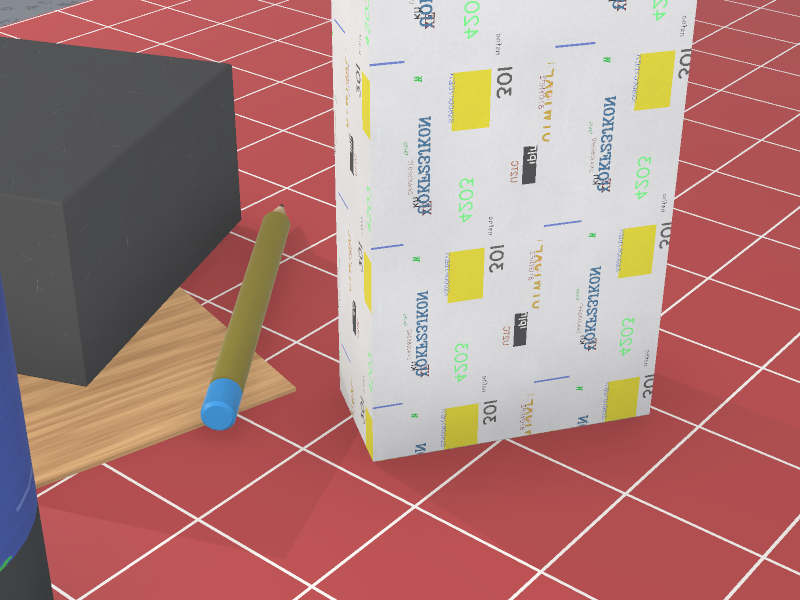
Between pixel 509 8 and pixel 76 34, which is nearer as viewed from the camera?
pixel 509 8

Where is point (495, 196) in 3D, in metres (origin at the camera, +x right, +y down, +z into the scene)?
(0.026, -0.028, 0.365)

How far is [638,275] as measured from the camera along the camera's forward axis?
392 millimetres

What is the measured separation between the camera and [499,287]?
0.380 meters

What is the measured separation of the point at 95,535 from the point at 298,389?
87 millimetres

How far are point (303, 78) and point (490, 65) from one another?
33.2 centimetres

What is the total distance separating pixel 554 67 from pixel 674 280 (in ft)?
0.534

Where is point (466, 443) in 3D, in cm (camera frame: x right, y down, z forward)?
(2.0, 4.3, 40.4)

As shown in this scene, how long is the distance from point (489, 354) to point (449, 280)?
0.095 feet

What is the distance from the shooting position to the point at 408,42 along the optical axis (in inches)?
13.26

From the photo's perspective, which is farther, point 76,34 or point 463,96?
point 76,34

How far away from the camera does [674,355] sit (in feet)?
1.475

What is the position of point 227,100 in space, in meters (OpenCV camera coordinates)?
(-0.063, -0.073, 0.499)

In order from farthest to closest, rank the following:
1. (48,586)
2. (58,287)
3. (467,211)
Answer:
(58,287), (467,211), (48,586)

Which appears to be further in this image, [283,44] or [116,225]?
[283,44]

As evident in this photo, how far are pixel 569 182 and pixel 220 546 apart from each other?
136 mm

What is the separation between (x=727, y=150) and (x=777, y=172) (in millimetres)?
28

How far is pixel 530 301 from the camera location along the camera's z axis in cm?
38.6

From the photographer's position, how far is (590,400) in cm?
41.0

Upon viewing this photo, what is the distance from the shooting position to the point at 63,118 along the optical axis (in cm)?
45.2

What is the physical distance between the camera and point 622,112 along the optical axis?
364 mm

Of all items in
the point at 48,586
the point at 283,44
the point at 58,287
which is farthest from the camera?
the point at 283,44

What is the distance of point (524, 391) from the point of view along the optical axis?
40.1 centimetres
